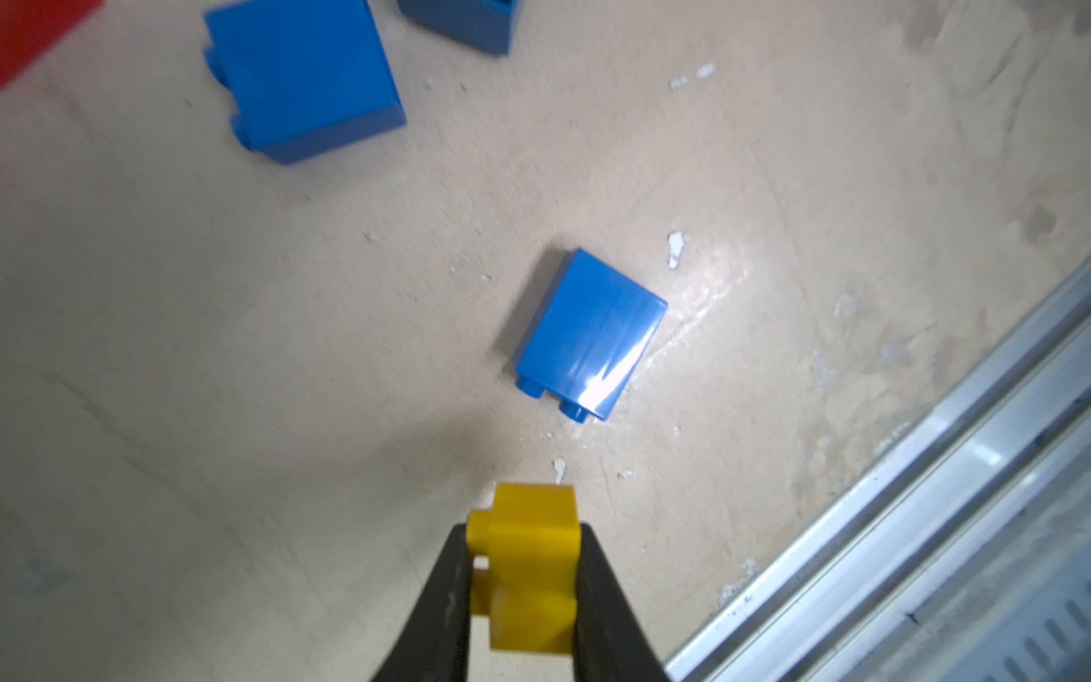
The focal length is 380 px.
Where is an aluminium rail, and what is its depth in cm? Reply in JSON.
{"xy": [945, 502], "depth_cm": 14.8}
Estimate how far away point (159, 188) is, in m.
0.111
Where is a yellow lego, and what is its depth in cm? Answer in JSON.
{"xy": [526, 573], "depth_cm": 8.0}
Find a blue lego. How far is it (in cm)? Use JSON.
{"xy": [590, 337], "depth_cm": 11.2}
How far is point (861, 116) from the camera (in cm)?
12.7
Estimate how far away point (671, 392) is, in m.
0.132
